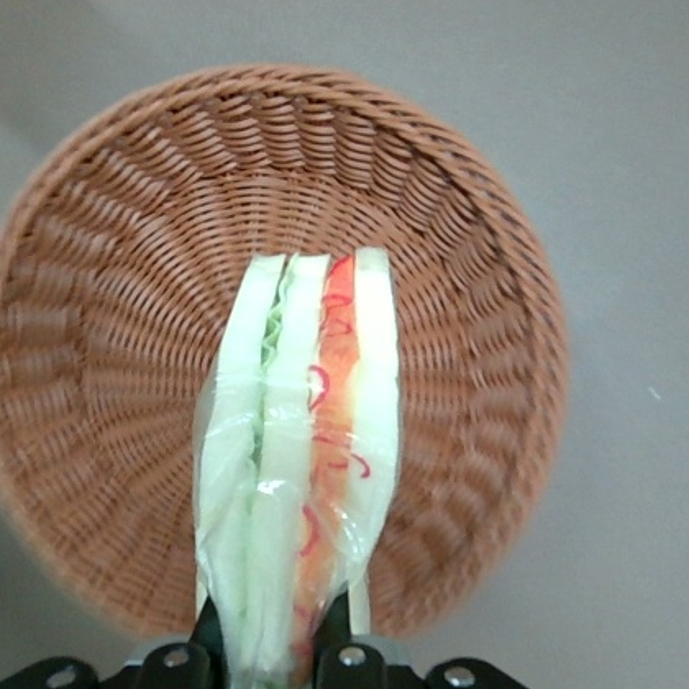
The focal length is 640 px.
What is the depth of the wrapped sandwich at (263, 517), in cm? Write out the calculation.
Actual size: about 4.5 cm
Edges: (194, 517), (386, 517)
Apparent size = 386 - 194 = 192 px
Distance = focal length * actual size / apparent size = 640 * 4.5 / 192 = 15.0 cm
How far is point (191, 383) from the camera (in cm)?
35.2
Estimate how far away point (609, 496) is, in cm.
35.7
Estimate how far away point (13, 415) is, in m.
0.33
